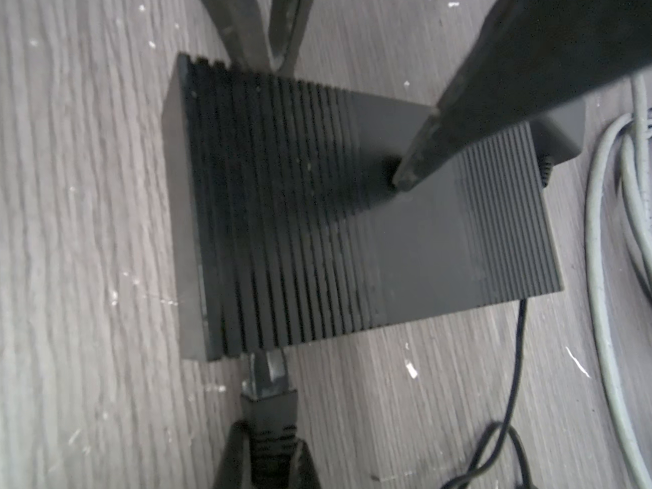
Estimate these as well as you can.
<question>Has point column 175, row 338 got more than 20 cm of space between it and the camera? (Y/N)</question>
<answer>N.</answer>
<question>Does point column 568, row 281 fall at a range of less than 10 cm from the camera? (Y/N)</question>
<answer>N.</answer>
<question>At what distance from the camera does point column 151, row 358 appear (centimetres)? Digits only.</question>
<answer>8.3</answer>
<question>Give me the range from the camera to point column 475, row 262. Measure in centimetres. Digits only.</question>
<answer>11.8</answer>
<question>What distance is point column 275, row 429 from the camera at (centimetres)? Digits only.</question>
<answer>8.5</answer>
